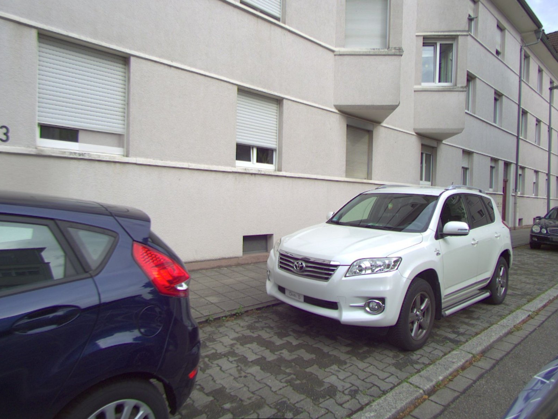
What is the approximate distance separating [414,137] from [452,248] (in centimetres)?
798

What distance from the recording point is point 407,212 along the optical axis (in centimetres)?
603

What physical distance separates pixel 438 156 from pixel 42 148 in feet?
38.7

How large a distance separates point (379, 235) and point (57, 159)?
432 centimetres

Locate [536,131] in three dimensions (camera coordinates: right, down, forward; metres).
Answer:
(15.06, -4.40, 20.81)

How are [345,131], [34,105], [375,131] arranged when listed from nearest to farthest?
[34,105] < [345,131] < [375,131]

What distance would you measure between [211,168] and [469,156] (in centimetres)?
1240

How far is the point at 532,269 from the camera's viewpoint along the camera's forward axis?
796cm

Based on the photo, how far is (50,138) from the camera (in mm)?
5004

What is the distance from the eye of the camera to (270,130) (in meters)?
7.34

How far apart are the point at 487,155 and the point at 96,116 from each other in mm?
15844

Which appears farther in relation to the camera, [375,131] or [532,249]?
[532,249]

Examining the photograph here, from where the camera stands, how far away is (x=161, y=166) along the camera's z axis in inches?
223

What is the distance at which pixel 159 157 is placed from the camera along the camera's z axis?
562 cm

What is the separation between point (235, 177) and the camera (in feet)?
21.8

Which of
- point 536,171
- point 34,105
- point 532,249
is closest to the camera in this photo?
point 34,105

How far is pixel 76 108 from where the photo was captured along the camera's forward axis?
4.88 m

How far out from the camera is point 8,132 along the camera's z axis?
4222 millimetres

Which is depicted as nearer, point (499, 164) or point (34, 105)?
point (34, 105)

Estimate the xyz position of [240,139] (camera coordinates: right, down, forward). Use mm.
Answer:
(-767, -1339, 6854)

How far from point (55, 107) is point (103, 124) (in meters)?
0.65

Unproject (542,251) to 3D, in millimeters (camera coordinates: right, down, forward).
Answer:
(8060, 1233, 10922)

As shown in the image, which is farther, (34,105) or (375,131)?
(375,131)
